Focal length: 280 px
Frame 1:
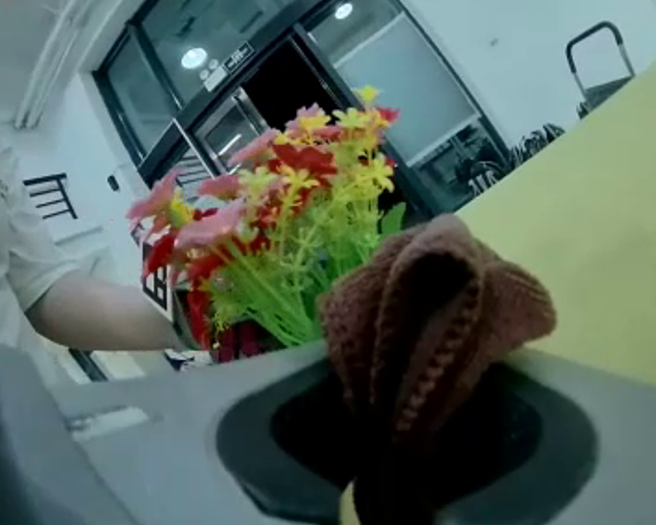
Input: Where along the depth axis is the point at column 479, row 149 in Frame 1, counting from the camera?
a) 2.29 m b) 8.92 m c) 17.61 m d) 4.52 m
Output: a) 2.29 m
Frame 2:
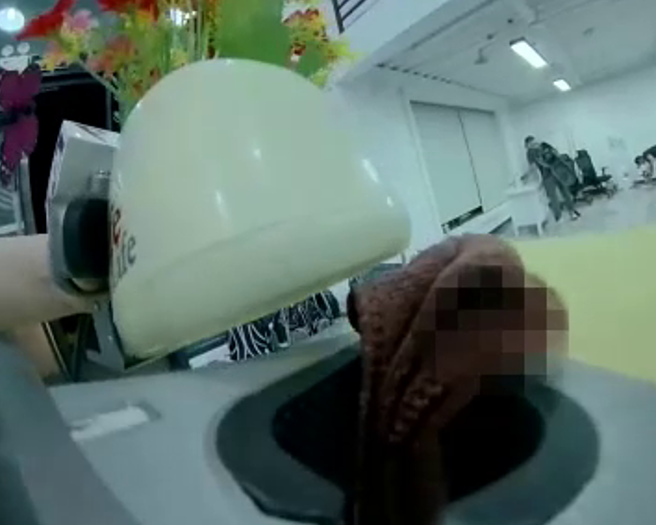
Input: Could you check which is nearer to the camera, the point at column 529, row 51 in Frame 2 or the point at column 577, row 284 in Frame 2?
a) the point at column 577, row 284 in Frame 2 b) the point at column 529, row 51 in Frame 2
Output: a) the point at column 577, row 284 in Frame 2
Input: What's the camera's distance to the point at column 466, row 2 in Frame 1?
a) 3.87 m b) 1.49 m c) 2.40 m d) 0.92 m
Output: b) 1.49 m
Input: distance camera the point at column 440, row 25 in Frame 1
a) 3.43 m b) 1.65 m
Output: b) 1.65 m
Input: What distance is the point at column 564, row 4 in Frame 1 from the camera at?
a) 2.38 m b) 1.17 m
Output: b) 1.17 m
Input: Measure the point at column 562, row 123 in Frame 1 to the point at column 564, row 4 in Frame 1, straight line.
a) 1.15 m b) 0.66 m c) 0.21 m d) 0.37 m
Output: a) 1.15 m
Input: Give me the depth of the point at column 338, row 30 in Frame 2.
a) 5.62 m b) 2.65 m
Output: b) 2.65 m
